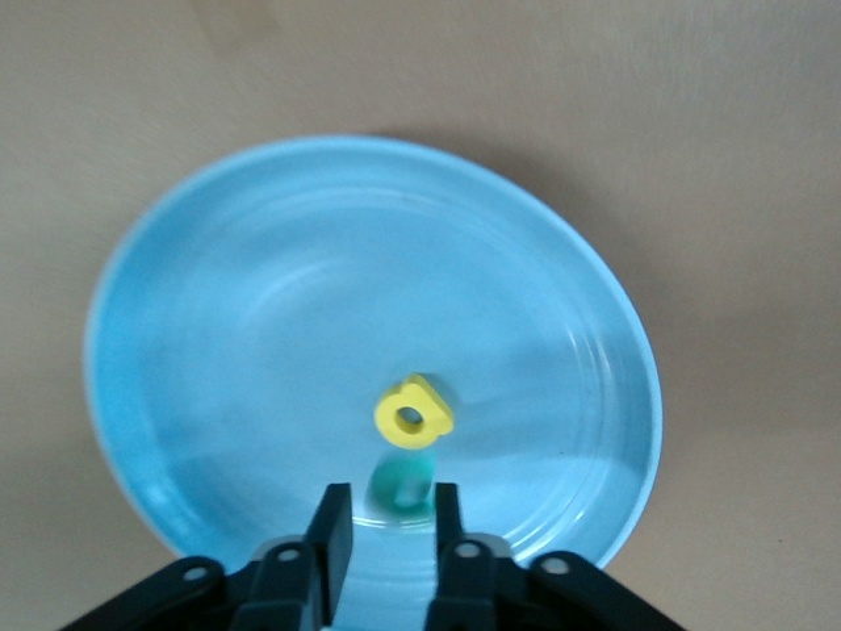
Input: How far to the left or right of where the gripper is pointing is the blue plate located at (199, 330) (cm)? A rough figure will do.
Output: 7 centimetres to the left
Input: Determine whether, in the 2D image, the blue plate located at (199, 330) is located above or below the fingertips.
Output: above
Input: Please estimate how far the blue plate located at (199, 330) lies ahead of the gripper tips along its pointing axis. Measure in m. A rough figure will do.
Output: 0.03 metres
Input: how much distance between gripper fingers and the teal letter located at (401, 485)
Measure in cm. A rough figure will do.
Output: 4 centimetres
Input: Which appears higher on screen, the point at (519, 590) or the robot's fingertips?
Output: the robot's fingertips
